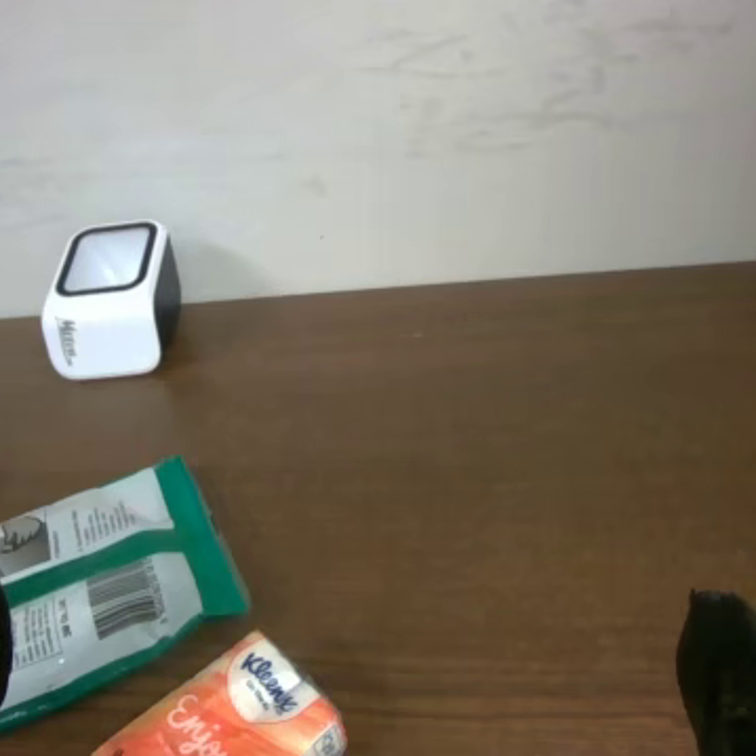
Q: Is the orange packet to the left or right of the gripper in the image? Return JSON.
A: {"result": "left"}
Q: I need the small barcode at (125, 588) at the orange packet. Do I move it left or right in the picture? Return JSON.
A: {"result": "right"}
Q: To reach the small barcode in this image, which way should the orange packet go vertically? Return JSON.
A: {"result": "up"}
